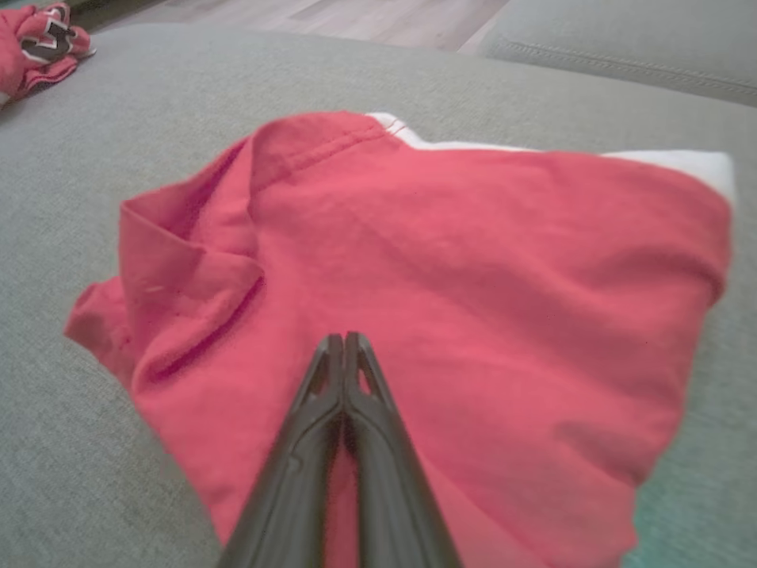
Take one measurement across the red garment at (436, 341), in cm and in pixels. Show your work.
Actual span ≈ 16.6 cm
Endpoints: (75, 305), (691, 367)
Span in pixels = √((691 − 75)² + (367 − 305)²) = 619 px
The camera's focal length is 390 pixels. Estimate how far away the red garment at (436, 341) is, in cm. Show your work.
Distance = focal length × actual span / span in pixels = 390 × 16.6 / 619 = 10.5 cm
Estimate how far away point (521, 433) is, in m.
0.089
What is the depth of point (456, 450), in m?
0.091
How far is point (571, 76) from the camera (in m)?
0.255
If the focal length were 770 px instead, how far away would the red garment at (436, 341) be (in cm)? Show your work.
Distance = focal length × actual span / span in pixels = 770 × 16.6 / 619 = 20.6 cm
